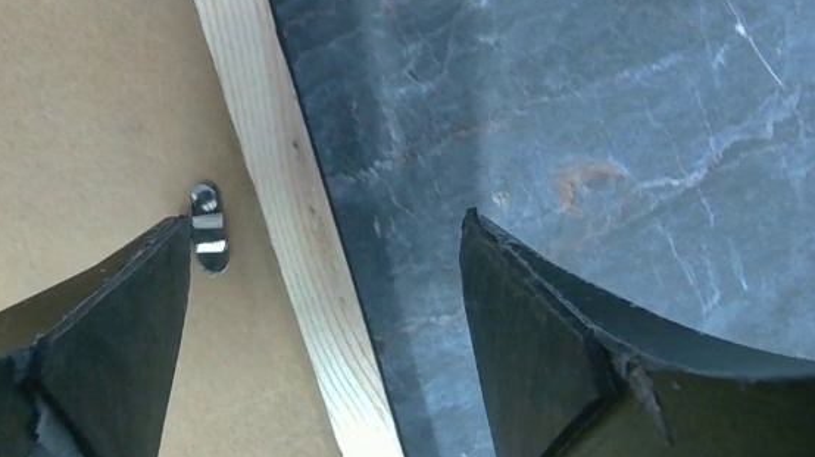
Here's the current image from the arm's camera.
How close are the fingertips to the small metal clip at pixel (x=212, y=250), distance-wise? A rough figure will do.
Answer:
The gap is 1 inch.
